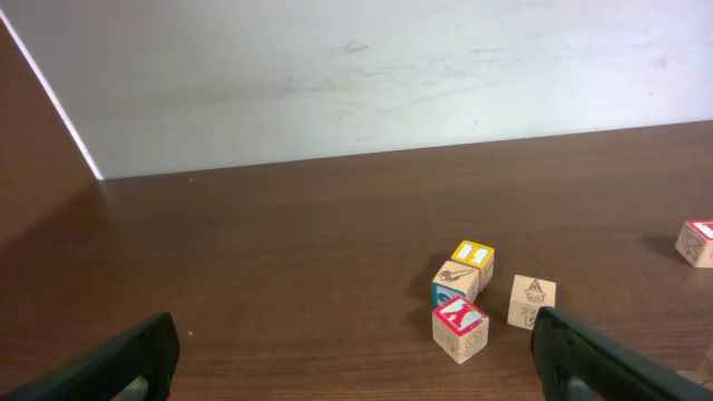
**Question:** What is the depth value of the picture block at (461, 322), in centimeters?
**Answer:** 26.1 cm or so.

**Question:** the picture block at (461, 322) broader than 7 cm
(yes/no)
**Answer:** No

